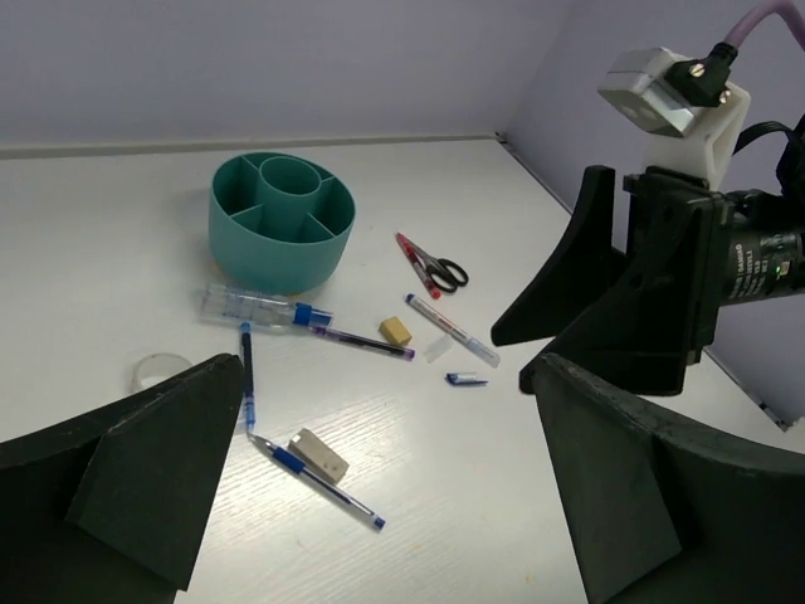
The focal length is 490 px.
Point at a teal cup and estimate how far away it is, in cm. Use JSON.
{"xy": [279, 227], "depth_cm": 49.9}
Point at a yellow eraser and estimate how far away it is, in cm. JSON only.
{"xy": [396, 330], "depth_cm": 55.1}
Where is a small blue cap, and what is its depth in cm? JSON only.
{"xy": [466, 379], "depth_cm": 55.0}
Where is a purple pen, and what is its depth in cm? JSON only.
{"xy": [362, 344], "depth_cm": 53.0}
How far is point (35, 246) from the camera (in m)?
0.473
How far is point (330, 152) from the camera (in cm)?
74.9
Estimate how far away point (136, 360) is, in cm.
43.5
